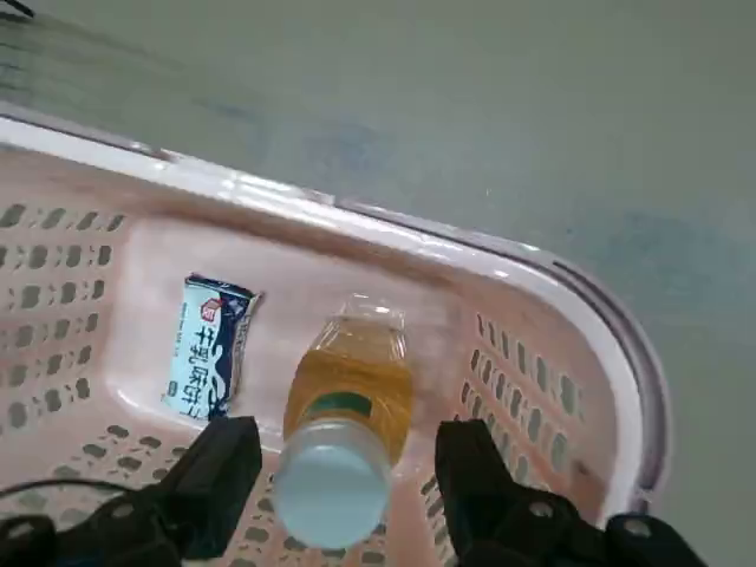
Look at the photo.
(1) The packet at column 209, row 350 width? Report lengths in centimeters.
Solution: 4.2 cm, roughly.
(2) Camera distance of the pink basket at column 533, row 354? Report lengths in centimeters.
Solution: Looks like 19.8 cm.
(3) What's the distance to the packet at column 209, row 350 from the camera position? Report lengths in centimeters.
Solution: It's roughly 28.5 cm from the lens.
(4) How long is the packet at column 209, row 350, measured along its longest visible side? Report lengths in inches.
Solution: My estimate is 3.5 in.
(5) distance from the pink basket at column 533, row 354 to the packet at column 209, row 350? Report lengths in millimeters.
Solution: 195 mm
